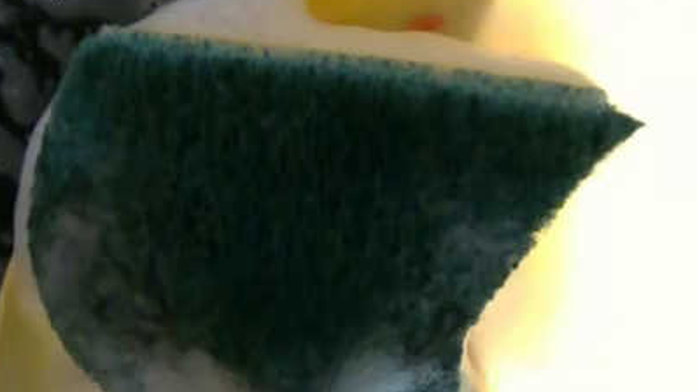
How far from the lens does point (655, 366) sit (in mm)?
129

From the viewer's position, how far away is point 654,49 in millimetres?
120

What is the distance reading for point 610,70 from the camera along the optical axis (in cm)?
11.9

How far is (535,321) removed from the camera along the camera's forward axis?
0.389 feet

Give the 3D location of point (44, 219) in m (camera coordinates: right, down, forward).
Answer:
(-0.050, 0.004, 0.088)

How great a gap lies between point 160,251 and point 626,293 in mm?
96

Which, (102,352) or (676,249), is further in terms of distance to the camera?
(676,249)

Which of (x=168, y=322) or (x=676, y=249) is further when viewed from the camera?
(x=676, y=249)

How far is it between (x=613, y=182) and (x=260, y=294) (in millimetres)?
76

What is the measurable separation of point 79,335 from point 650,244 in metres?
0.114

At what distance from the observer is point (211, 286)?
88 mm

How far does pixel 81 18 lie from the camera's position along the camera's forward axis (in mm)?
94

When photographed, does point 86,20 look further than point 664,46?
No

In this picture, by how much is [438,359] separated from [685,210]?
0.064 meters

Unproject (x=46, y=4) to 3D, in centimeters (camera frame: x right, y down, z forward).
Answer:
(-5.1, -3.2, 9.2)

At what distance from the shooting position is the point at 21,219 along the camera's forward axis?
3.69 inches

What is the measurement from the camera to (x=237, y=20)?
0.304ft

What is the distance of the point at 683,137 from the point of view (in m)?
0.124

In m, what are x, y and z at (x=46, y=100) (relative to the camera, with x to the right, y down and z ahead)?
(-0.052, -0.017, 0.094)
